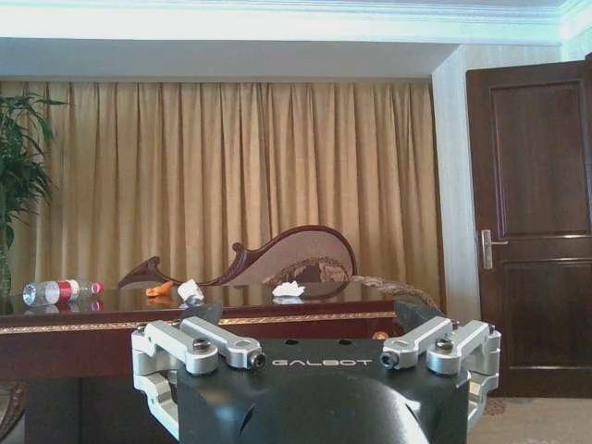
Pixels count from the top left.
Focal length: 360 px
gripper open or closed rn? Looks open
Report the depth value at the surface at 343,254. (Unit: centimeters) about 250 cm
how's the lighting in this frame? Dim indoors, slightly hazy
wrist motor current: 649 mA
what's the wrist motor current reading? The wrist motor current is 649 mA.
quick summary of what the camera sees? A Galbot gripper in front of a dark glossy wooden desk with a plastic bottle, an orange item and crumpled white items on it, with tan curtains, a plant and a brown door behind.
